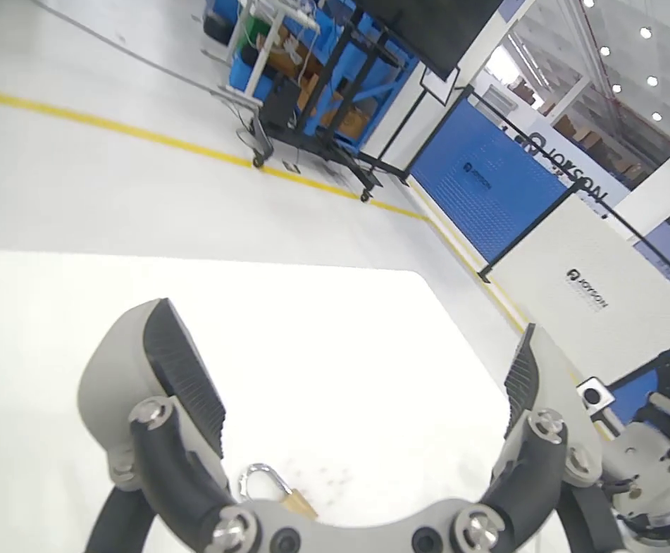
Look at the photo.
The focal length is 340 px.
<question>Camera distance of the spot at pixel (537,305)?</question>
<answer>Depth: 2.912 m.</answer>
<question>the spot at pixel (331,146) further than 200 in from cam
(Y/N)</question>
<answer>N</answer>
